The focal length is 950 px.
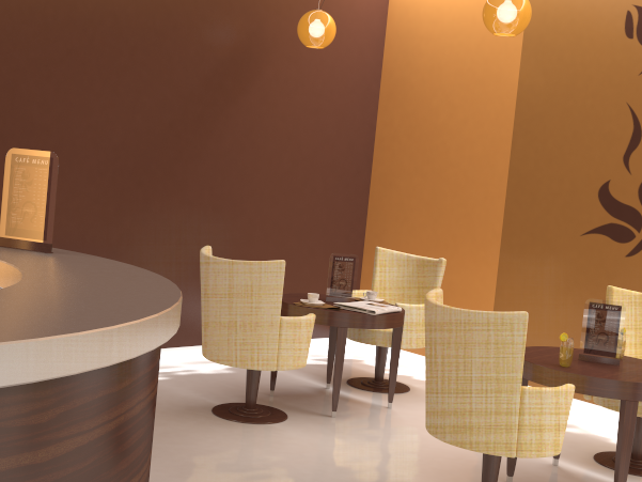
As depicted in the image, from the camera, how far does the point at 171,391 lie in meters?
6.30

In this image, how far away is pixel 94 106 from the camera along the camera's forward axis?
6.45m

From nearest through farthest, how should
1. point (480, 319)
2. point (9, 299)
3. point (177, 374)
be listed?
point (9, 299) → point (480, 319) → point (177, 374)

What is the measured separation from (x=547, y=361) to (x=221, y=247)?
3.27 meters

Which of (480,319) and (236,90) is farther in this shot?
(236,90)

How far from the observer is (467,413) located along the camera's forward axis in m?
4.33

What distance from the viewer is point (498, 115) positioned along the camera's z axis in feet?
24.7

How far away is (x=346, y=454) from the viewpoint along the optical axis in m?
5.29

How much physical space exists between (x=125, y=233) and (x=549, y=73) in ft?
11.1

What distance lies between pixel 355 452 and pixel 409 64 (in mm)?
4036

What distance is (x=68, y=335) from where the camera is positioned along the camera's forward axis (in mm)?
2175

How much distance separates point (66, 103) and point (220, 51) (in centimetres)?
148

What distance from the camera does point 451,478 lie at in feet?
16.6

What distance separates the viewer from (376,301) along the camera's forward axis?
260 inches

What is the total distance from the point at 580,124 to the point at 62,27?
3728mm

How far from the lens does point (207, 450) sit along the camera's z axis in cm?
509

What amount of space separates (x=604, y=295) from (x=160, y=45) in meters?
3.65

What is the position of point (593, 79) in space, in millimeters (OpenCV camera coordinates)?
(1967, -1167, 6904)

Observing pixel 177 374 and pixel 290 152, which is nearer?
pixel 177 374

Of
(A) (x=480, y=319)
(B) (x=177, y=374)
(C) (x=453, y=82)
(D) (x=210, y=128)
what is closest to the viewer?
(A) (x=480, y=319)

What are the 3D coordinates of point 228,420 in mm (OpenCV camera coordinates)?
(-563, 1085, 5734)

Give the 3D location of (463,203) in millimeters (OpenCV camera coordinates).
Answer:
(1158, -306, 7779)

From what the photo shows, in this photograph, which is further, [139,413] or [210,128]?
[210,128]
